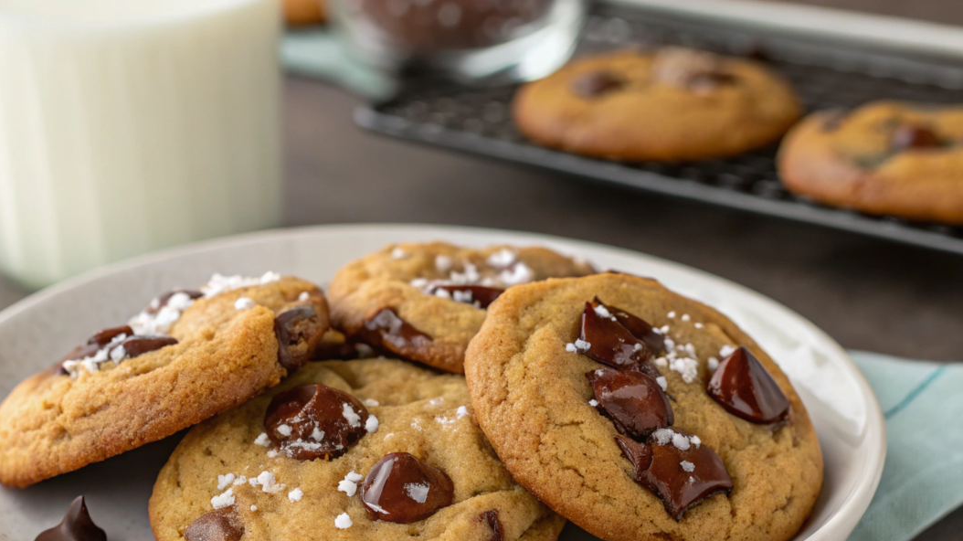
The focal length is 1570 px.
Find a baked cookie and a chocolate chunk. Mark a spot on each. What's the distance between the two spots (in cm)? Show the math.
Baked cookie: pixel (348, 506), depth ≈ 30.0 cm
Chocolate chunk: pixel (315, 421), depth ≈ 30.9 cm
Gap in the image plane ≈ 1.8 cm
Depth gap = 30.9 - 30.0 = 0.9 cm
Distance = √(gap in the image plane² + depth gap²) = √(1.8² + 0.9²) = 2.0 cm
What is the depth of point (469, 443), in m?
0.311
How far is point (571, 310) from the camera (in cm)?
32.4
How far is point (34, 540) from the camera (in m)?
0.318
